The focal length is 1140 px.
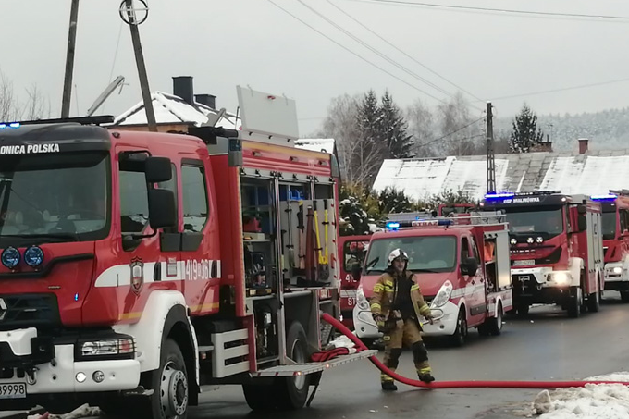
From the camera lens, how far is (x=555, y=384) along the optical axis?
45.3ft

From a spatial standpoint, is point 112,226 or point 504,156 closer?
point 112,226

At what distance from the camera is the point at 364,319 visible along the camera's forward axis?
2075 cm

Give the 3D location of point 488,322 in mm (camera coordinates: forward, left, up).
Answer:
(23215, -3549, -2298)

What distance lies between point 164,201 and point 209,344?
6.27ft

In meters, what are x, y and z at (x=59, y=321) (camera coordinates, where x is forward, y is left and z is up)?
(9.23, 2.07, -0.91)

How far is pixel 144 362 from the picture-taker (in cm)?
947

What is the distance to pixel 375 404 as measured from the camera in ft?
43.4

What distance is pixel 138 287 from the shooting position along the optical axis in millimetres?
9681

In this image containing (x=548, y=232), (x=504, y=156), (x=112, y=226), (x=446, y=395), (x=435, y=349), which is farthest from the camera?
(x=504, y=156)

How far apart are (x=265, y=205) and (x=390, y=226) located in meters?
10.3

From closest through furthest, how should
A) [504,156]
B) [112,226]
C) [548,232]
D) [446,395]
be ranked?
[112,226], [446,395], [548,232], [504,156]

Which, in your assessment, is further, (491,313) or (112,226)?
(491,313)

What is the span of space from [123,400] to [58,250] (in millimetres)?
1418

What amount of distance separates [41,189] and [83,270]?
85cm

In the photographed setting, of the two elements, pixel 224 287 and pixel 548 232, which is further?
pixel 548 232

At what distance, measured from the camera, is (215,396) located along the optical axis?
1496 cm

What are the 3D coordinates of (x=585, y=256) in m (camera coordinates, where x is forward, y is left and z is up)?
(28.09, -6.65, -1.16)

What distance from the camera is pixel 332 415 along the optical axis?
12.5 meters

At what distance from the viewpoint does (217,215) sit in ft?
37.4

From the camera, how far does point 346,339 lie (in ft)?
72.1

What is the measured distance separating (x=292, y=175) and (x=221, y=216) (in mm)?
1777

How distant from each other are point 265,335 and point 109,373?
3.30m
